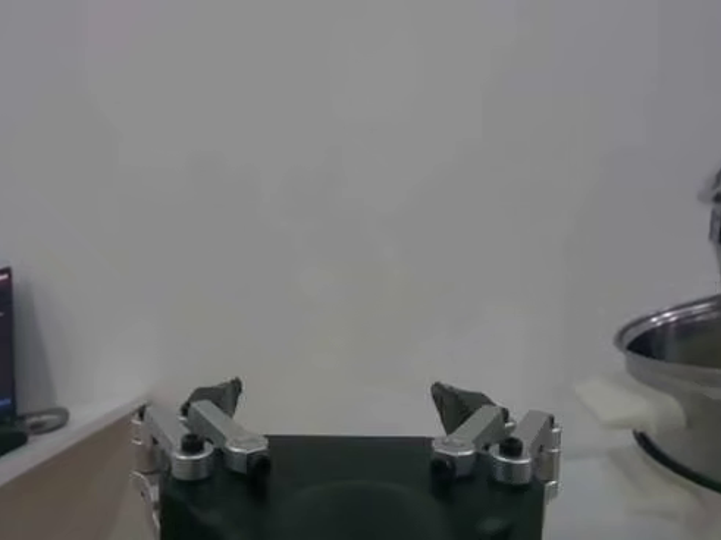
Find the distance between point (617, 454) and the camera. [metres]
0.383 metres from the camera.
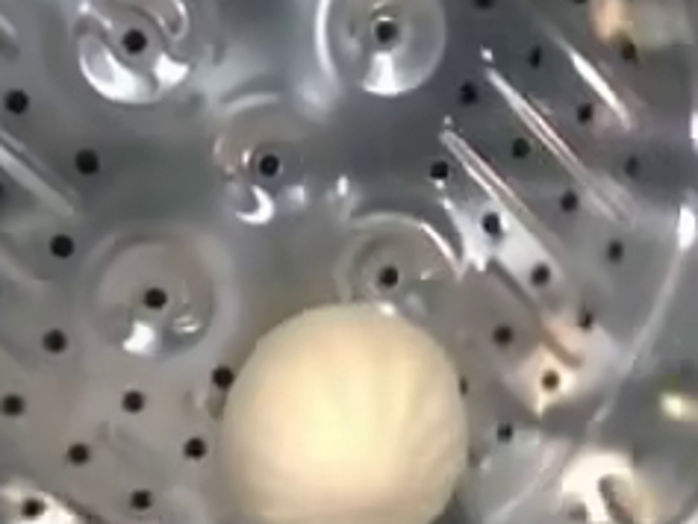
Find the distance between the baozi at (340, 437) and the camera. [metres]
0.245 metres from the camera.
